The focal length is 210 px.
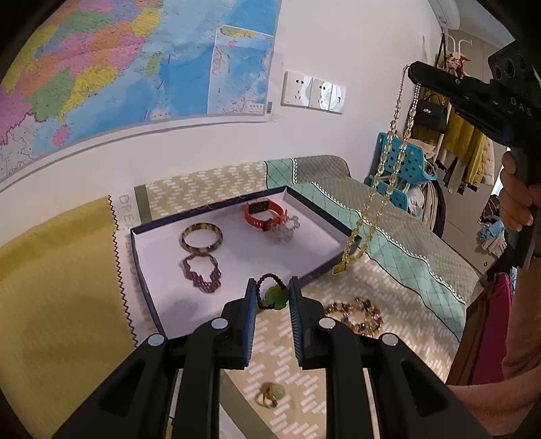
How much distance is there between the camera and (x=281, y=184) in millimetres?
517

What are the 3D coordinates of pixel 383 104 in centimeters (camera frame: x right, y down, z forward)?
(47.4, -54.4, 65.3)

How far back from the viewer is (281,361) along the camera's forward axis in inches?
7.01

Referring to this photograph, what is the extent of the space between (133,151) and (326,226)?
36.7cm

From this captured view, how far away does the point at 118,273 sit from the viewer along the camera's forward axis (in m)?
0.221

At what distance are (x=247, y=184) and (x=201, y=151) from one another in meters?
0.131

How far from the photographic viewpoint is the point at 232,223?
333 mm

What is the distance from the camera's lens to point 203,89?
0.296 metres

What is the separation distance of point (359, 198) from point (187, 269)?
42.2 cm

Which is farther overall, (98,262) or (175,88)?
(175,88)

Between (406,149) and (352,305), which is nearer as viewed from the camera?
(352,305)

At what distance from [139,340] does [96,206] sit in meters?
0.251

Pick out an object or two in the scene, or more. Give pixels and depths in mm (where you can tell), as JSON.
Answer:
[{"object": "clear crystal bracelet", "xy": [284, 229]}, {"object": "yellow cloth", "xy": [57, 270]}, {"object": "orange band watch", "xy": [264, 213]}, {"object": "tortoiseshell-look bangle", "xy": [201, 237]}, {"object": "patterned beige bedspread", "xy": [389, 280], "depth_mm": 280}, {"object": "small green-and-orange charm", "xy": [272, 393], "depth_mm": 149}]

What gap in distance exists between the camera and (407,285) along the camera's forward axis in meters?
0.269

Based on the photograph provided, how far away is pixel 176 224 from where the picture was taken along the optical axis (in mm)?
295

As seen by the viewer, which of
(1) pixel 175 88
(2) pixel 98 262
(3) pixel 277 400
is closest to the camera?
(3) pixel 277 400

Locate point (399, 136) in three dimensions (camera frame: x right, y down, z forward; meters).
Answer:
(0.670, -0.504, 0.844)

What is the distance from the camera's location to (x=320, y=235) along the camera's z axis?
0.344 metres
